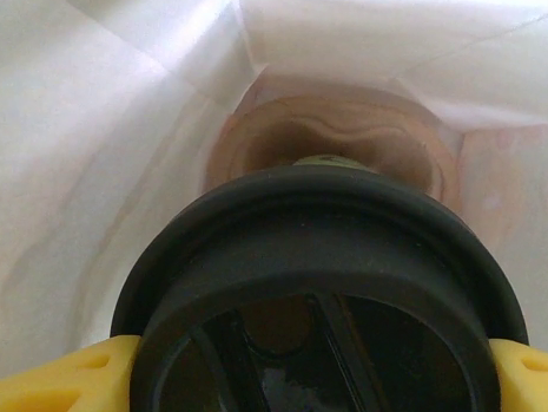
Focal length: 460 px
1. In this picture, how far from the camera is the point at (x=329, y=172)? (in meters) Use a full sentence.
The depth of the point at (x=329, y=172) is 0.09m.
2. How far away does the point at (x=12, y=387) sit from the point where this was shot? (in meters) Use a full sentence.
From where the picture was taken, the point at (x=12, y=387) is about 0.08m away.
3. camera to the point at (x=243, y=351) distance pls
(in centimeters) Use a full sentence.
The point at (x=243, y=351) appears at a camera distance of 9cm.
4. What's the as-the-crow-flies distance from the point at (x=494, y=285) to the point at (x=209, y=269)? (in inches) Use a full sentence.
The estimated distance from the point at (x=209, y=269) to the point at (x=494, y=285) is 2in.
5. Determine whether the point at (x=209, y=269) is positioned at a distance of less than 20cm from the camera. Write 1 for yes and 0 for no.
1
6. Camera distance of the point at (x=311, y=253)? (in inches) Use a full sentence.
The point at (x=311, y=253) is at a depth of 3in.
